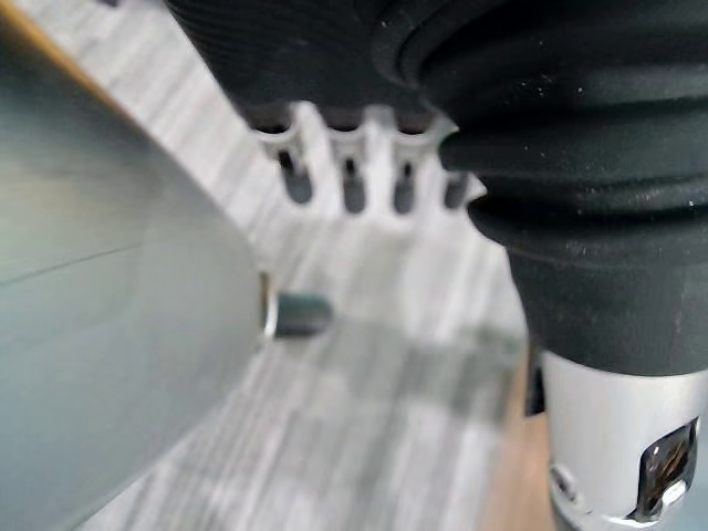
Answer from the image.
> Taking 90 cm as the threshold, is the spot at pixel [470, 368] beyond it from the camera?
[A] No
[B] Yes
[A]
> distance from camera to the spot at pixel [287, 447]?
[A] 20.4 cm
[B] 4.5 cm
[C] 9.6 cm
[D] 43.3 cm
[D]
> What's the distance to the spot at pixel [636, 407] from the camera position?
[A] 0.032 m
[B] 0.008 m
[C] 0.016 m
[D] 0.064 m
[D]
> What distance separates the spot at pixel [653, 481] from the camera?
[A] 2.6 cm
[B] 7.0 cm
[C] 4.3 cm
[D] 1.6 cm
[B]
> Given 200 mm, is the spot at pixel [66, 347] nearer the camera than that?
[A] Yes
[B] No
[A]
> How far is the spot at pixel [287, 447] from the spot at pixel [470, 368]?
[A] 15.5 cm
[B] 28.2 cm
[B]
